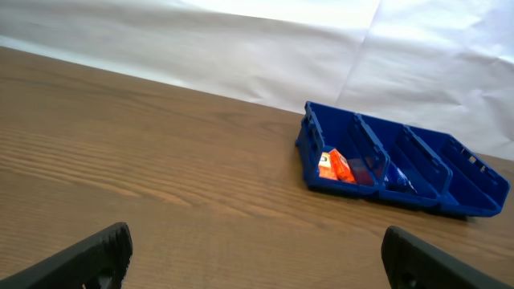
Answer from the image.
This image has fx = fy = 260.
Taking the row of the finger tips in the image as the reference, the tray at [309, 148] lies above it.
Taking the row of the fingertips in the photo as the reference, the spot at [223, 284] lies below it.
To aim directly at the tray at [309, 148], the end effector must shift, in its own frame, down.
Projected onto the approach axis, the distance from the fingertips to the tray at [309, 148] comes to 12 inches.
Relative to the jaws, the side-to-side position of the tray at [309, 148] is 3 inches to the right.
